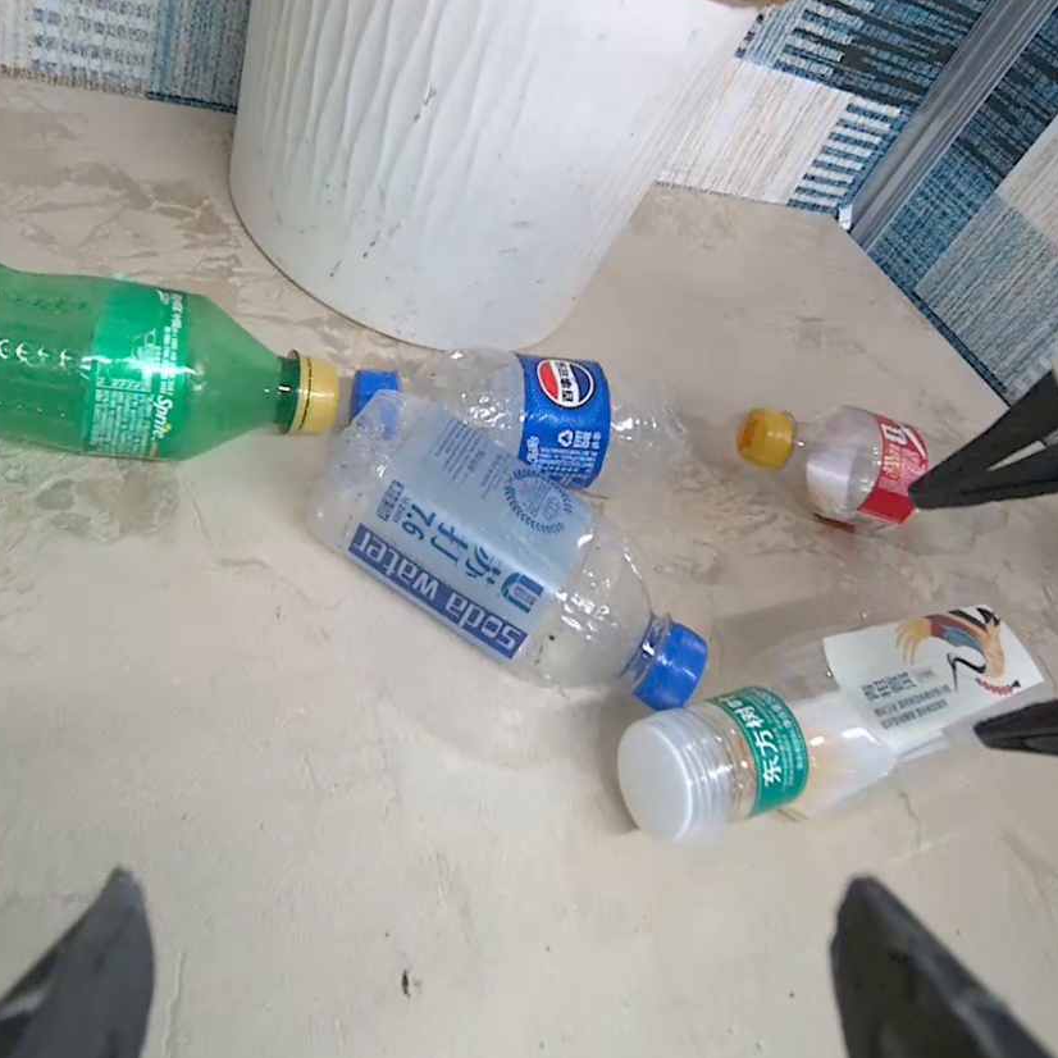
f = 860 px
Q1. For the quickest grab of the bottle at pixel (117, 368), should the gripper parked at the right or left edge of the picture be used?
A1. Left.

Q2. If you covered the half of the photo that does show the bottle at pixel (117, 368), which half would stay visible, left or right?
A2. Right.

